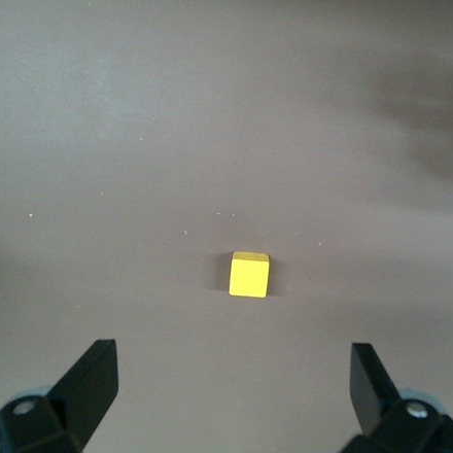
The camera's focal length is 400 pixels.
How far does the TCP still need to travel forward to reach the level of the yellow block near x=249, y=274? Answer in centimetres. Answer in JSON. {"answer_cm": 35.8}
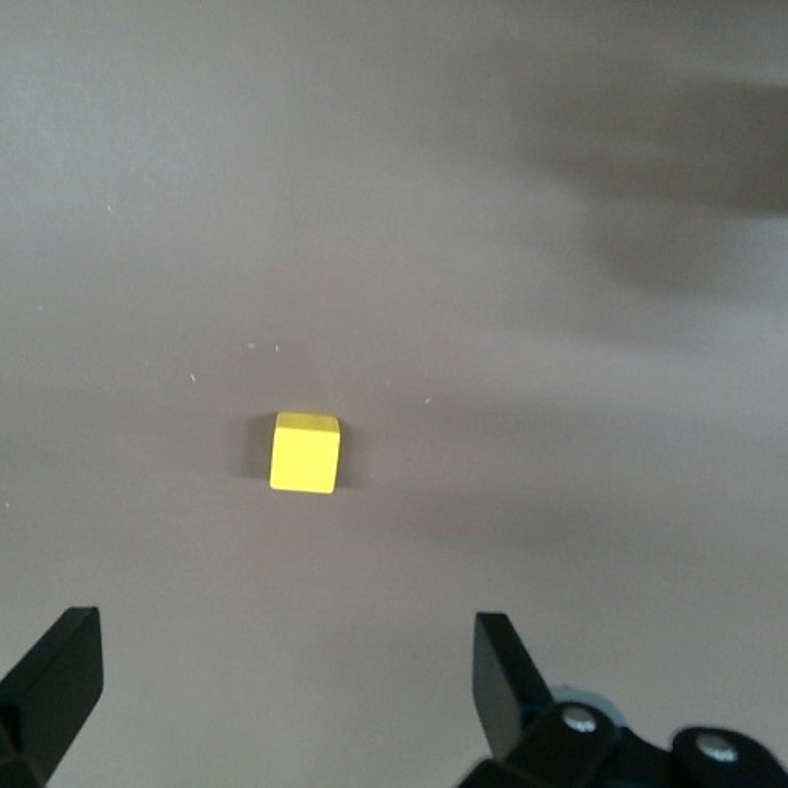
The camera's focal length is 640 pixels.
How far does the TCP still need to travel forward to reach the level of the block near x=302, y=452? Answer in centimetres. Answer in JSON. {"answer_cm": 31.9}
